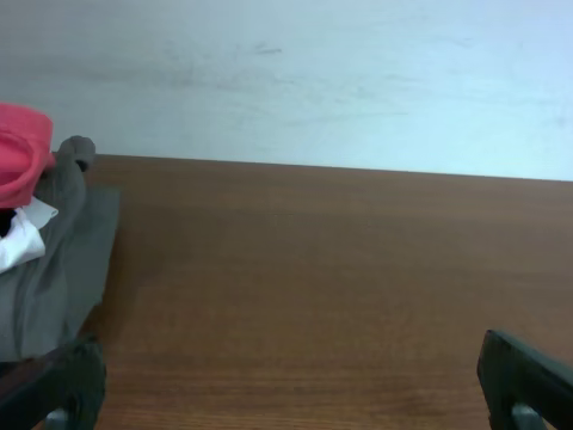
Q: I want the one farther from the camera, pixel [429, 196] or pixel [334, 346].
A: Pixel [429, 196] sits farther back.
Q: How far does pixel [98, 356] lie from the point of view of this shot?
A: Roughly 9.4cm.
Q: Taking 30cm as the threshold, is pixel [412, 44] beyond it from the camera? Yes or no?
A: Yes.
